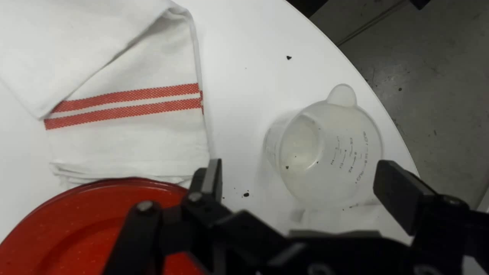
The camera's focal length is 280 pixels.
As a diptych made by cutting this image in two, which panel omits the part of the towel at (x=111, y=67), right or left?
Right.
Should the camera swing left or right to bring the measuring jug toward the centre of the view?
Right.
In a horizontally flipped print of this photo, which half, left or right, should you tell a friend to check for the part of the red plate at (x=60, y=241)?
Right.
